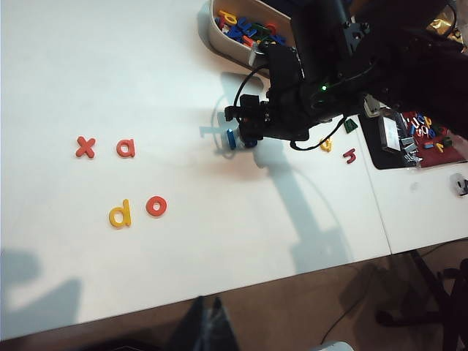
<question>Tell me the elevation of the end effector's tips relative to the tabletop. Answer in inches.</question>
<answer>The fingertips are 12.3 in off the tabletop.</answer>
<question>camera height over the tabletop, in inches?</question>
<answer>The lens's height over the tabletop is 16.0 in.</answer>
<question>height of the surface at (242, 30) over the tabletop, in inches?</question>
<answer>Relative to the tabletop, the height of the surface at (242, 30) is 0.6 in.</answer>
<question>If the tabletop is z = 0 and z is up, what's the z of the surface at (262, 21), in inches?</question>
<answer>Measured up from the tabletop, the surface at (262, 21) is at 1.0 in.</answer>
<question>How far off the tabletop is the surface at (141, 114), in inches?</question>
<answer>The surface at (141, 114) is 0.0 in above the tabletop.</answer>
